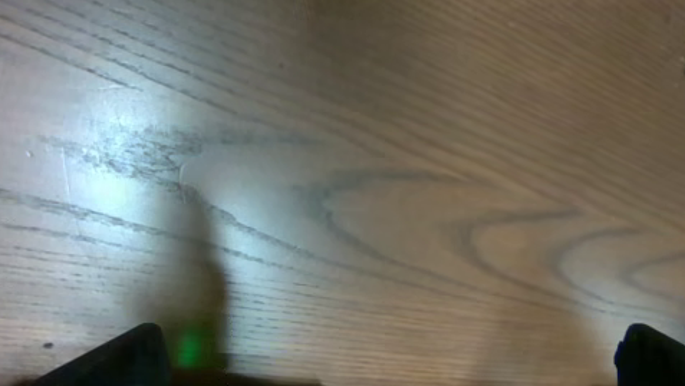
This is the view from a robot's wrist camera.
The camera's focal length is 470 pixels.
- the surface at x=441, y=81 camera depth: 0.26 m
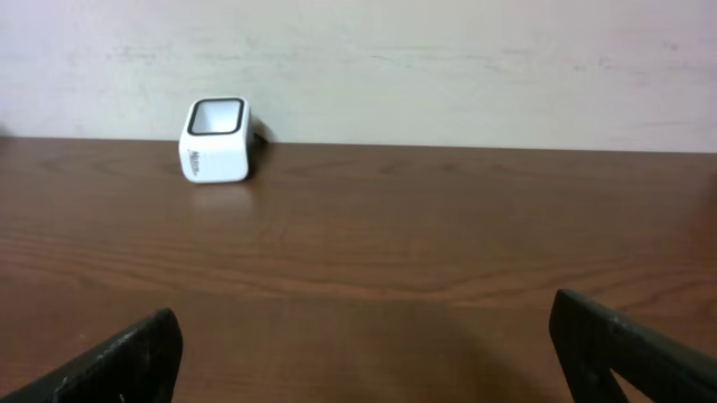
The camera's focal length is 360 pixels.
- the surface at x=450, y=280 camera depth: 0.34 m
